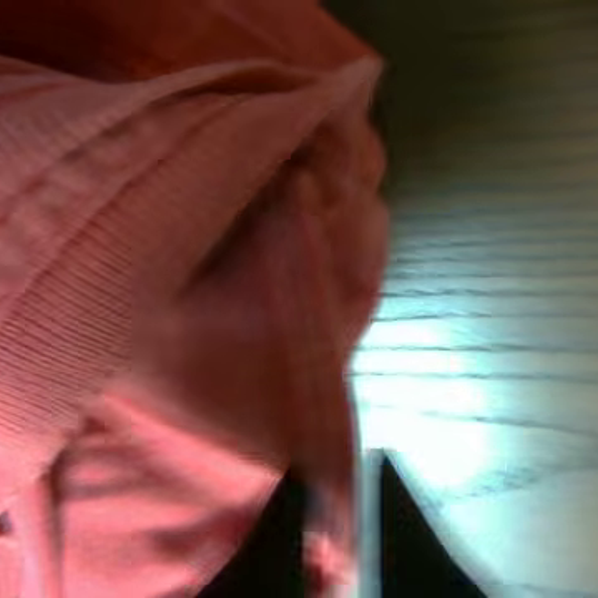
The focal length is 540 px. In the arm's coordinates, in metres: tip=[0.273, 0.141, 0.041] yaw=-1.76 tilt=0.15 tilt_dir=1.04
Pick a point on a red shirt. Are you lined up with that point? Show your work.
Red shirt: pixel (62, 284)
Going straight down, the gripper lands at: (338, 489)
Offset right in the image ≈ -0.036 m
Offset up in the image ≈ 0.041 m
Image right, in the arm's axes = (cos(yaw), sin(yaw)) = (cos(-1.76), sin(-1.76)) = (-0.188, -0.982)
Image up, in the arm's axes = (-sin(yaw), cos(yaw)) = (0.982, -0.188)
Move = offset right · image right + offset up · image up = -0.036 · (-0.188, -0.982) + 0.041 · (0.982, -0.188) = (0.047, 0.028) m
New position = tip + move = (0.273, 0.141) + (0.047, 0.028) = (0.320, 0.169) m
Length of the move = √(0.047² + 0.028²) = 0.055 m
Lined up (within 0.02 m)? 0.055 ≥ 0.02, so no
